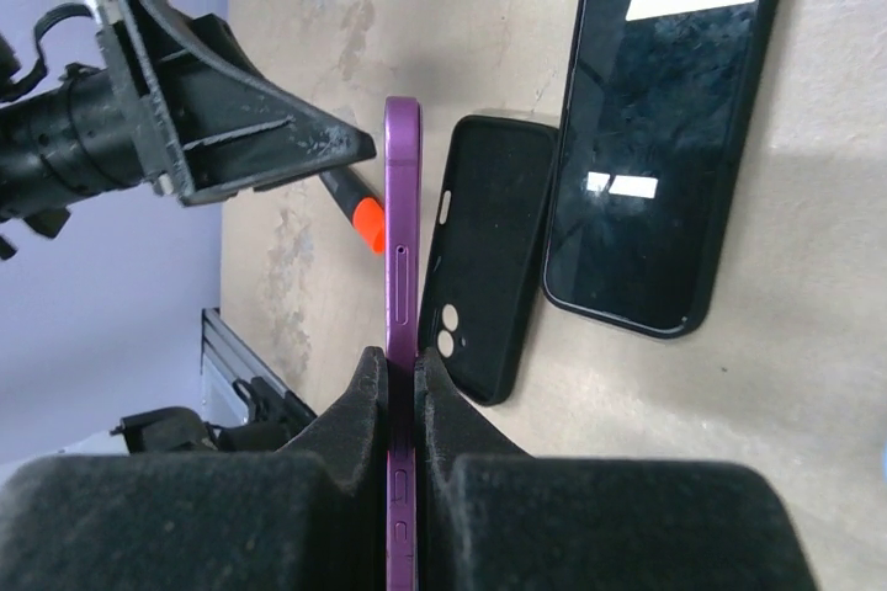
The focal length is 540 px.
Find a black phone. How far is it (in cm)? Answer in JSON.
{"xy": [665, 56], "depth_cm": 20.1}
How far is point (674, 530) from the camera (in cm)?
3.2
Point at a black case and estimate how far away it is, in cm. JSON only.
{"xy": [488, 243], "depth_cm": 29.2}
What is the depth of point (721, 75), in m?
0.187
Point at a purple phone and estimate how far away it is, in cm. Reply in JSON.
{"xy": [400, 105], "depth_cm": 12.0}
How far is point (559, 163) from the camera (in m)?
0.242
